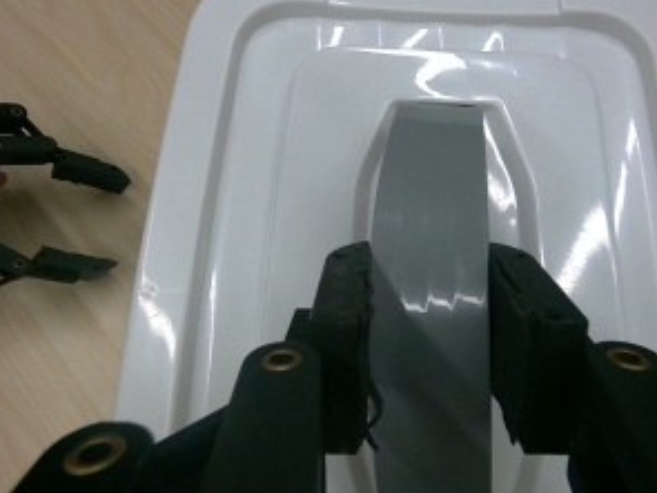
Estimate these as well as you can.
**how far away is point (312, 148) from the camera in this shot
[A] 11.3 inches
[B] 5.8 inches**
B

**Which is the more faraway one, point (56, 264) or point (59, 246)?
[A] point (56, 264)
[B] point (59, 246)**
B

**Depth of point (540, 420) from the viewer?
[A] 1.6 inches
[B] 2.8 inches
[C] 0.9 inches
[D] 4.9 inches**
B

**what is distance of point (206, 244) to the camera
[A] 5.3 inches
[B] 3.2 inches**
A

